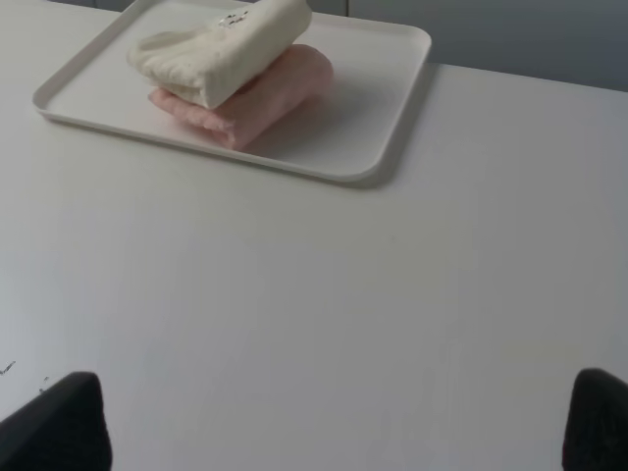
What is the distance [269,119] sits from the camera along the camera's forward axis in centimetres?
56.0

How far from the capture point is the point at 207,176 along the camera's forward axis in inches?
21.29

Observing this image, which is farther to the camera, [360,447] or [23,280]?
[23,280]

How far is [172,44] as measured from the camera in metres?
0.555

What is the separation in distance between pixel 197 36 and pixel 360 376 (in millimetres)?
353

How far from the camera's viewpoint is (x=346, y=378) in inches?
15.64

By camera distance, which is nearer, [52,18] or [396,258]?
[396,258]

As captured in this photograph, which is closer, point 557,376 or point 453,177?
point 557,376

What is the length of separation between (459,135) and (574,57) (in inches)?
8.89

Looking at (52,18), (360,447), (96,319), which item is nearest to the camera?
(360,447)

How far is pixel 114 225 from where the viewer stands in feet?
1.648

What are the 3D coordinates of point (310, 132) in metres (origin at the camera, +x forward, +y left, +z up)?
(0.584, 0.006, 0.102)

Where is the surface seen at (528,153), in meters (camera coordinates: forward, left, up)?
(0.547, -0.192, 0.076)

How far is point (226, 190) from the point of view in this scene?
526 mm

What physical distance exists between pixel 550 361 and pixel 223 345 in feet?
0.735

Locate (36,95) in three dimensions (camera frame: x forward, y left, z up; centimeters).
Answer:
(61.7, 28.5, 14.5)

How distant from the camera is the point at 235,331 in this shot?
428mm

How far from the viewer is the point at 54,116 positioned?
59.4 cm

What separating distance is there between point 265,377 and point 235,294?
2.91 inches

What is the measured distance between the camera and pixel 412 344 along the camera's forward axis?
0.414 meters

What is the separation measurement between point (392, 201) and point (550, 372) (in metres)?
0.187

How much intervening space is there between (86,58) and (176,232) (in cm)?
29.5

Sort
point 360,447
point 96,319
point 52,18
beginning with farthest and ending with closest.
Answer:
1. point 52,18
2. point 96,319
3. point 360,447
